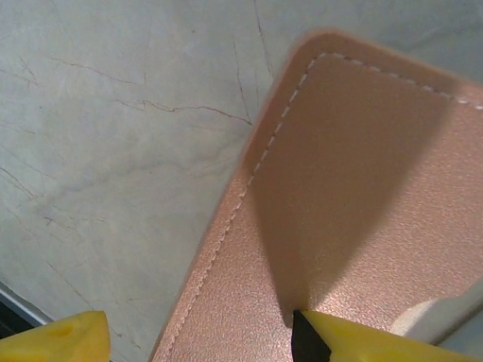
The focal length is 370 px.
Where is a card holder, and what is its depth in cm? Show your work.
Position in the image: (351, 198)
Edges: (224, 193), (478, 306)
Apparent span = √((478 - 224)² + (306 - 193)²) = 278 px
Real span ≈ 7.5 cm
Depth = focal length × real span / apparent span = 370 × 7.5 / 278 = 10.0 cm
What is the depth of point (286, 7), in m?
0.09
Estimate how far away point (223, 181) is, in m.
0.12
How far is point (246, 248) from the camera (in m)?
0.11
